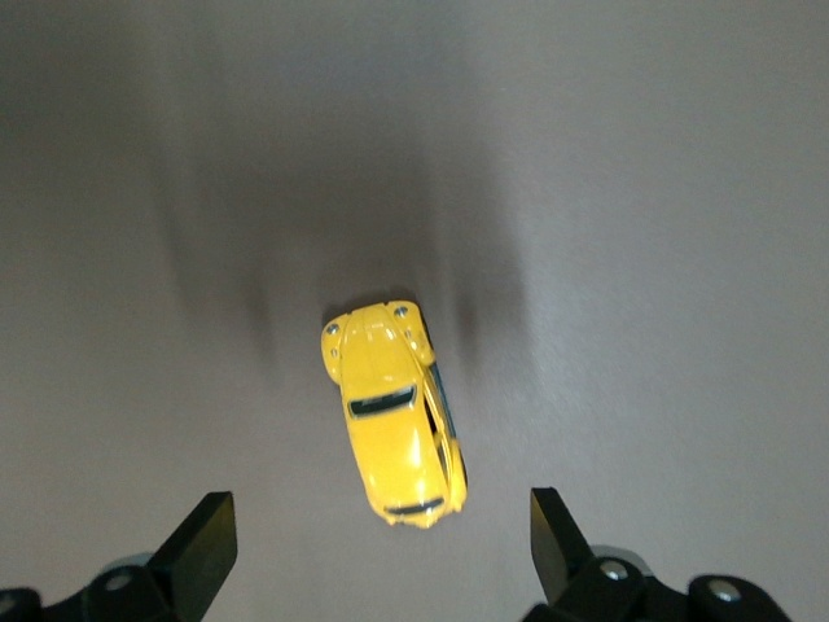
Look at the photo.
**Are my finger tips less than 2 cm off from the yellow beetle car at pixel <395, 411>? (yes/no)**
No.

